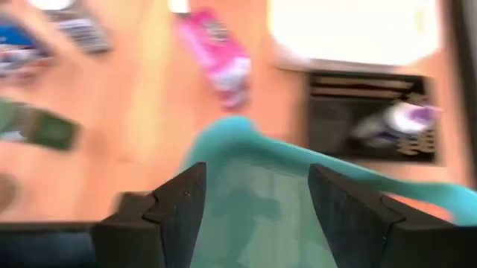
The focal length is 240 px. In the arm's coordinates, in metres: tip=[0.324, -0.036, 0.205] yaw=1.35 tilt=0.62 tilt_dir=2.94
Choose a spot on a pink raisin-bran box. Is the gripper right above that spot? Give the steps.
Pink raisin-bran box: at (224, 59)
Spot straight below the gripper: (247, 189)
Gap right in the image ≈ -0.024 m
Gap up in the image ≈ 0.116 m
Image right, in the arm's axes = (cos(yaw), sin(yaw)) = (cos(1.35), sin(1.35)) = (0.219, 0.976)
Image up, in the arm's axes = (-sin(yaw), cos(yaw)) = (-0.976, 0.219)
Move = gap right × image right + gap up × image up = -0.024 × (0.219, 0.976) + 0.116 × (-0.976, 0.219) = (-0.118, 0.002) m
Goal = tip + move = (0.324, -0.036) + (-0.118, 0.002) = (0.206, -0.034) m
Length of the move = √((-0.118)² + 0.002²) = 0.118 m
Lined up (within 0.02 m)? 0.118 ≥ 0.02, so no
